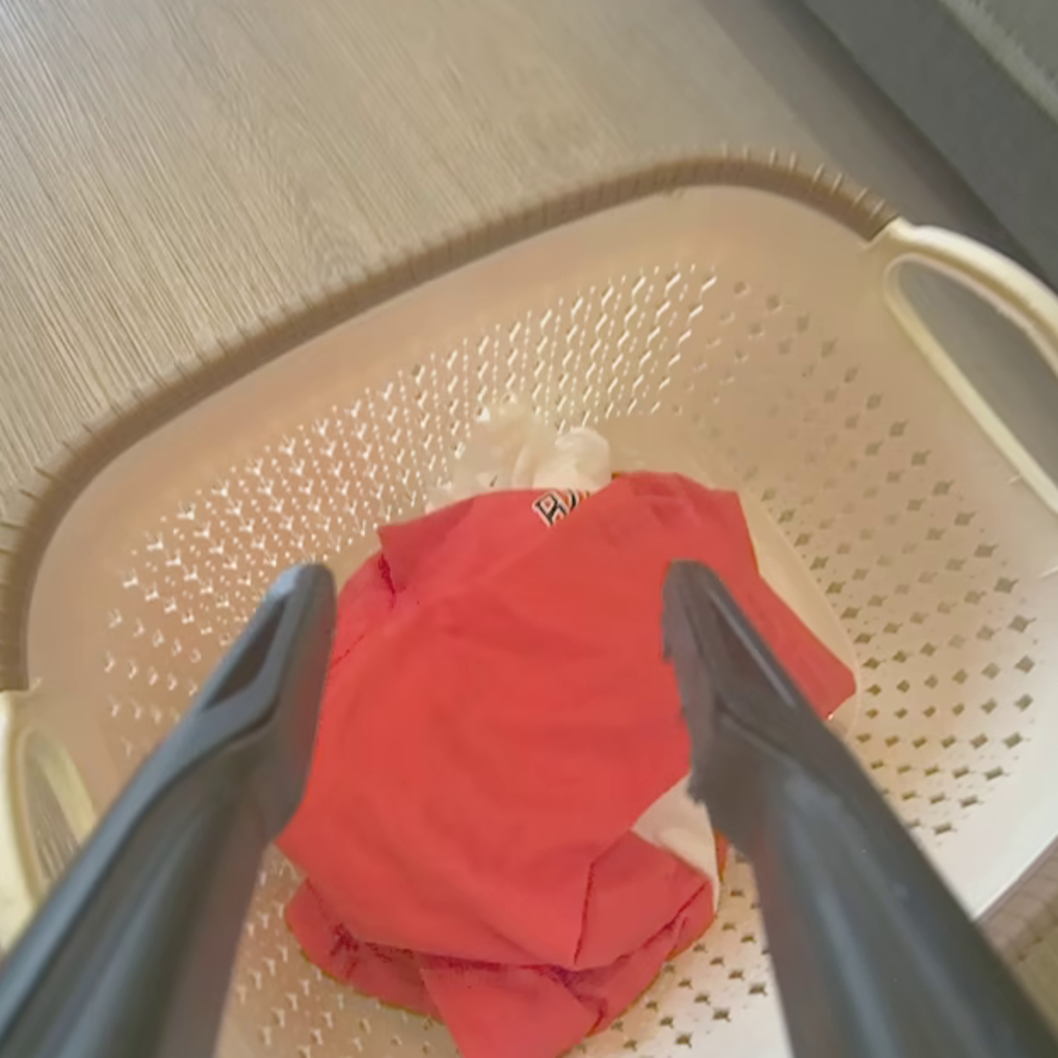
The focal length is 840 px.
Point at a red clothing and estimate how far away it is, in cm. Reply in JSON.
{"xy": [494, 910], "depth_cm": 25.6}
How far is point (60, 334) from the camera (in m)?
0.397
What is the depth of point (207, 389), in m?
0.231
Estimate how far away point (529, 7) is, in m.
0.492
